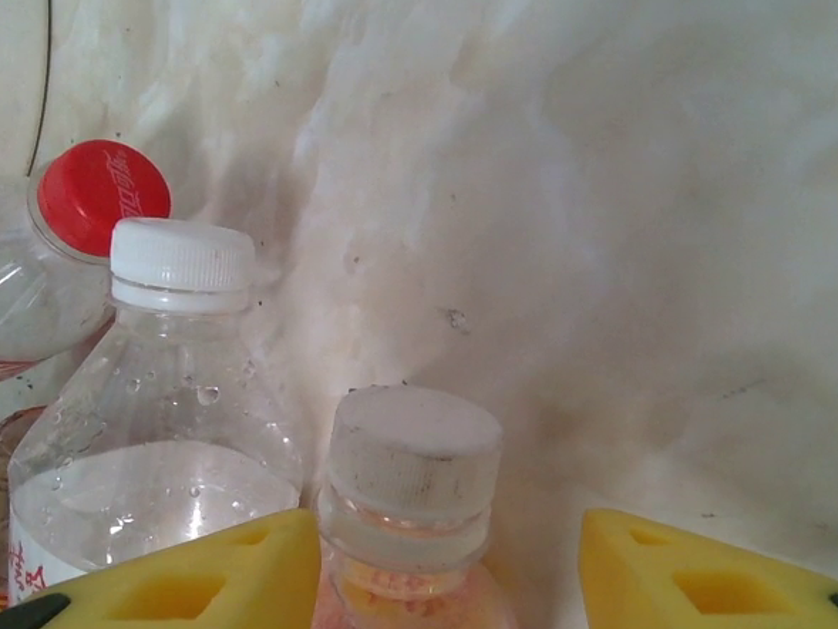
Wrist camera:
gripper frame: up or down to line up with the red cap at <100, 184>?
up
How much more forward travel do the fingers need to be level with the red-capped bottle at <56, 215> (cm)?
7.6 cm
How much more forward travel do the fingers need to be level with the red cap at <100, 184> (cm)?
8.0 cm
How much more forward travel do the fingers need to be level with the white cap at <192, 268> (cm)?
5.0 cm
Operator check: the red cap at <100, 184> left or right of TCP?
left
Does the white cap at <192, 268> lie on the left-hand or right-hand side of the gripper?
left
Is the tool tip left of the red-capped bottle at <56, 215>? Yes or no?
no
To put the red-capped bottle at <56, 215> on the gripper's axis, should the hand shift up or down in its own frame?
up
